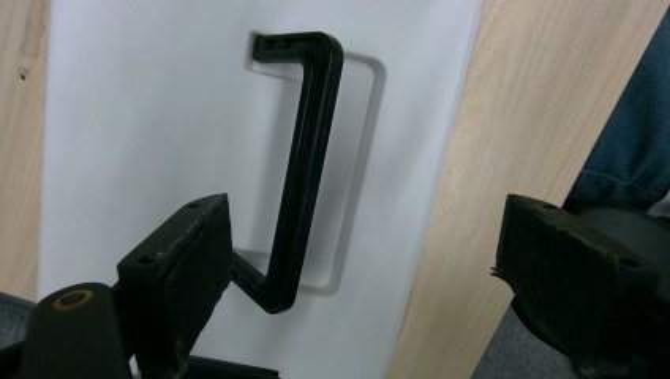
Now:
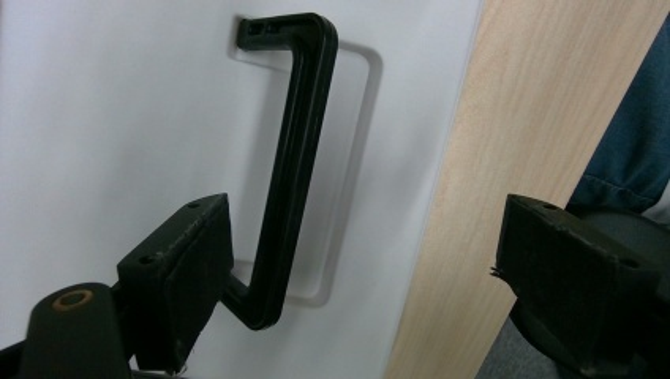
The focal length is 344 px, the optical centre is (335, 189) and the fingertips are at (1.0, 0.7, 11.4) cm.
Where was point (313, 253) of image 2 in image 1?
[324, 246]
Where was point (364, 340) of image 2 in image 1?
[371, 326]
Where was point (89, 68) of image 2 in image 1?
[121, 81]
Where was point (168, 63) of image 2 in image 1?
[191, 76]
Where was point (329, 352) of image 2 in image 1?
[339, 337]
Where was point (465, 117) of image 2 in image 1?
[465, 118]
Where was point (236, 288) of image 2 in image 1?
[254, 277]
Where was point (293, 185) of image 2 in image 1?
[305, 184]
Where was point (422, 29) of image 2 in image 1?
[423, 39]
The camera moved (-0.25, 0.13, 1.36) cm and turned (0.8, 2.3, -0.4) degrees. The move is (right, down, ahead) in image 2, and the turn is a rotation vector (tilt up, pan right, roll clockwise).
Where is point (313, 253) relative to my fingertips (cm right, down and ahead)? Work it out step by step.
In image 1: (324, 246)
Lens distortion: small
Corrected for the turn = (324, 246) rotated by (-0.8, -2.3, 0.4) degrees = (310, 251)
Parallax in x = 310 - 313 = -3 px, too small to triangulate
Estimated depth ≈ 15.2 cm
Right of the camera = (x - centre x) * depth / focal length = (313 - 335) * 15.2 / 344 = -1.0 cm
Down from the camera = (y - centre y) * depth / focal length = (253 - 189) * 15.2 / 344 = 2.8 cm
From the fingertips = (right, down, depth) - fingertips = (-1.0, 2.8, 15.2) - (1.0, 0.7, 11.4) = (-2.0, 2.1, 3.8) cm
Would the fingertips close on that exact spot? no
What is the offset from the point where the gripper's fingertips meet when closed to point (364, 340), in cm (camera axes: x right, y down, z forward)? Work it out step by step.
In image 1: (371, 326)
Lens distortion: small
Corrected for the turn = (371, 326) rotated by (-0.8, -2.3, 0.4) degrees = (356, 331)
Parallax in y = 331 - 340 = -9 px, too small to triangulate
Estimated depth ≈ 16.2 cm
Right of the camera = (x - centre x) * depth / focal length = (364 - 335) * 16.2 / 344 = 1.4 cm
Down from the camera = (y - centre y) * depth / focal length = (340 - 189) * 16.2 / 344 = 7.1 cm
From the fingertips = (right, down, depth) - fingertips = (1.4, 7.1, 16.2) - (1.0, 0.7, 11.4) = (0.4, 6.4, 4.8) cm
Would the fingertips close on that exact spot? no
